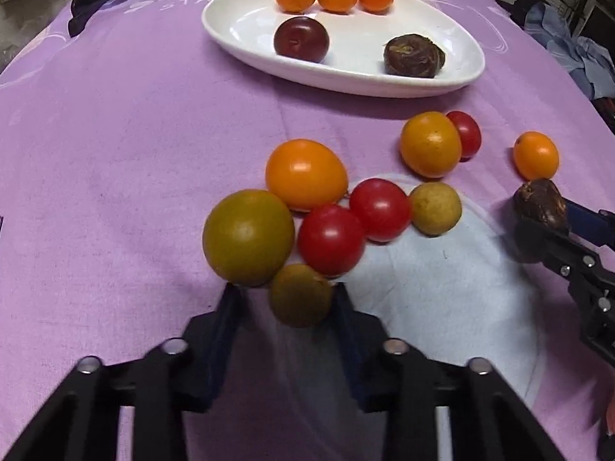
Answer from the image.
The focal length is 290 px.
How far into the scene is the olive-green tomato located at (248,237), counting from the camera? Round it. Spell it out. Answer: ten centimetres
Does the olive-green tomato located at (248,237) have a width larger than 2 centimetres? Answer: yes
Compute the norm of the vector from the olive-green tomato located at (248,237) to the orange tomato located at (306,174). Round it. Spell it out. Answer: four centimetres
width check, the small yellow-brown fruit vs 5 centimetres: is it wider Answer: no
